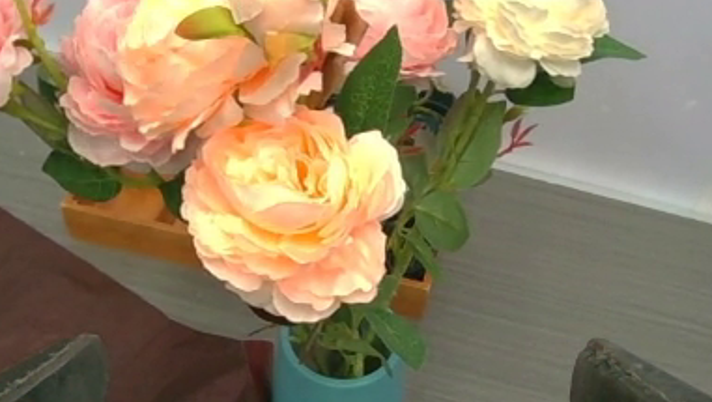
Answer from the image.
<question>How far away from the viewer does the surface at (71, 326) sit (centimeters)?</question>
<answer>Depth: 70.1 cm.</answer>
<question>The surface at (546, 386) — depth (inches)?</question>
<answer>Its depth is about 27.6 in.</answer>
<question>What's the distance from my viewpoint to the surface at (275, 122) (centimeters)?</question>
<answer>The camera is 25.4 cm from the surface at (275, 122).</answer>
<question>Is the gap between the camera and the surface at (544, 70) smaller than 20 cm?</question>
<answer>No</answer>
